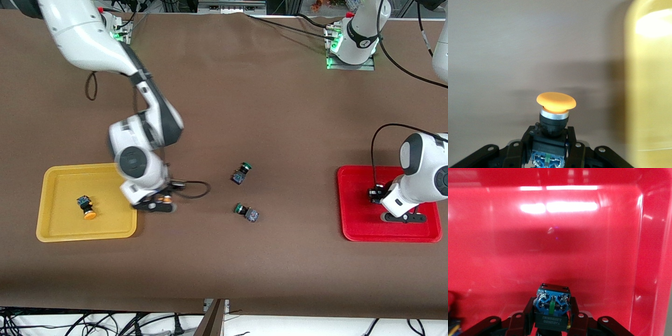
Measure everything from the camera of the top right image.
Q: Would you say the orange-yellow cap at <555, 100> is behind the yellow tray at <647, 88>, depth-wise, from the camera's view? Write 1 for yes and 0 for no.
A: 0
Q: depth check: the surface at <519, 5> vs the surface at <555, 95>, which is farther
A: surface at <519, 5>
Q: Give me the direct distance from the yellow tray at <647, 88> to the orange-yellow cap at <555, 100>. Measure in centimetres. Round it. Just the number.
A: 16
